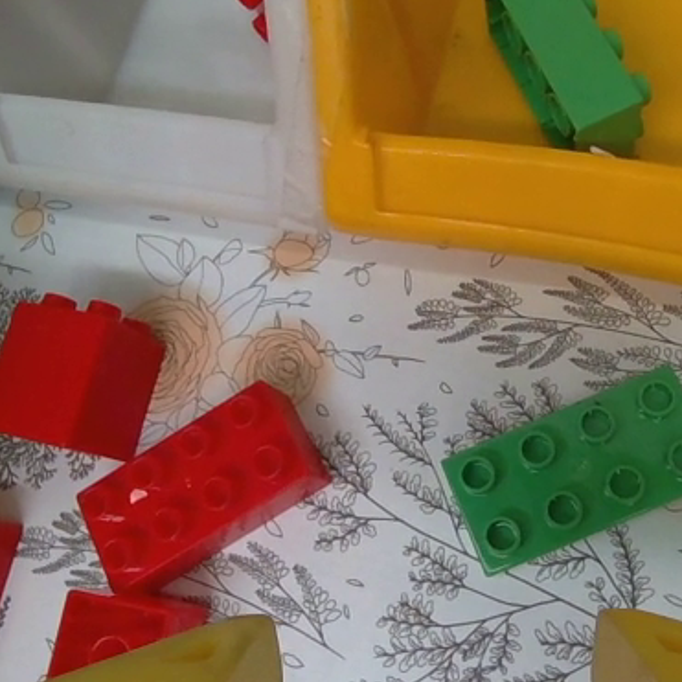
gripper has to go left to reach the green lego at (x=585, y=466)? no
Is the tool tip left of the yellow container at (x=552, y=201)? yes
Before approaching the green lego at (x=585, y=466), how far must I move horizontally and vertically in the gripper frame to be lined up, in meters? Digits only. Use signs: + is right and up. 0.038, -0.024
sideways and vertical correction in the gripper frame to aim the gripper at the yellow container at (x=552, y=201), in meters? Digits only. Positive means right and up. 0.030, 0.035
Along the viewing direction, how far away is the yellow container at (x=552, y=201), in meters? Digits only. 0.176
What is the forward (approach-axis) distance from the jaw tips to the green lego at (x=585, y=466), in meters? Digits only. 0.081
